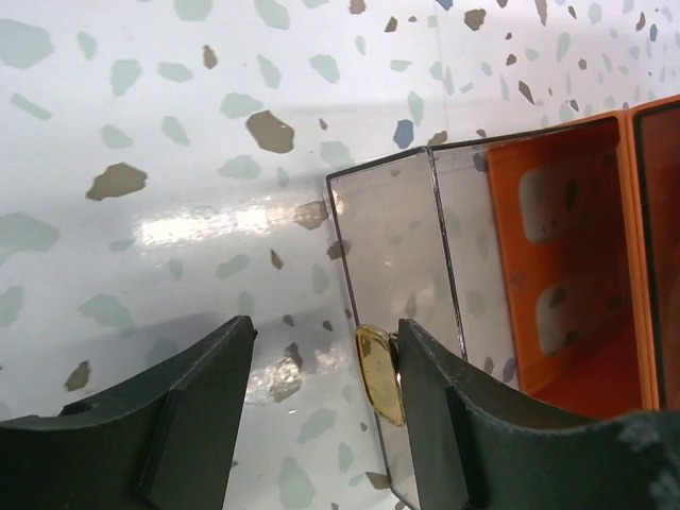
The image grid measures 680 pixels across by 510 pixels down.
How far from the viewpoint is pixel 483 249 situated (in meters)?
0.241

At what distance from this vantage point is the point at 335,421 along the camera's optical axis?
0.191 meters

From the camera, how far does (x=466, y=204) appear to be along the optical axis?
23.3cm

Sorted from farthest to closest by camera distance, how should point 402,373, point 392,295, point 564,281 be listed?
point 564,281 > point 392,295 > point 402,373

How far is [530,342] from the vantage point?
0.872 feet

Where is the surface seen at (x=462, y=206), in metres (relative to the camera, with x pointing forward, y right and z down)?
(0.231, 0.065, -0.029)

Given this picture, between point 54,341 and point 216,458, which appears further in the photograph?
point 54,341

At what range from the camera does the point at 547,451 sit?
45 millimetres

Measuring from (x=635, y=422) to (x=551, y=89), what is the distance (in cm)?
29.2

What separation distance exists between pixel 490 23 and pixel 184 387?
0.832ft

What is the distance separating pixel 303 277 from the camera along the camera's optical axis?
0.181 meters

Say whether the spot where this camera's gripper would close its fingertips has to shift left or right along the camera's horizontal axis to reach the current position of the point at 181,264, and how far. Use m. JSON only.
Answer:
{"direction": "left", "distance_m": 0.054}

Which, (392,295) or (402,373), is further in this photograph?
(392,295)

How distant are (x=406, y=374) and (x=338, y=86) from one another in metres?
0.131

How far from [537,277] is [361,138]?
0.153 m

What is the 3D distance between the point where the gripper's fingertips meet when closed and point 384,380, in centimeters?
3.2

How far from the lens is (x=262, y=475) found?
0.570 ft

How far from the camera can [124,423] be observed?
0.061 metres

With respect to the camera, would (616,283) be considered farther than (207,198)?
Yes

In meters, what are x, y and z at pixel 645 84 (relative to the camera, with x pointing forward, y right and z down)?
(0.340, 0.248, -0.144)

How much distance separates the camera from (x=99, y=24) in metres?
0.139

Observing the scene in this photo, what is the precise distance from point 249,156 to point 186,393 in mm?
107

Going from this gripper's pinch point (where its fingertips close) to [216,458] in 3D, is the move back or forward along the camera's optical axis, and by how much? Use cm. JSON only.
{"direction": "back", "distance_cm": 4.4}

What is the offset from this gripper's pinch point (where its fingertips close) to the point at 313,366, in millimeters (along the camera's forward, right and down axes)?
(37, -6, 24)

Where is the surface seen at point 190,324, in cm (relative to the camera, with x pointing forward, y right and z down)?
(15.7, -5.9, 2.5)

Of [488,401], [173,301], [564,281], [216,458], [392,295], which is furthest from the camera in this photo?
[564,281]

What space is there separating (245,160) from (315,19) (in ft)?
0.237
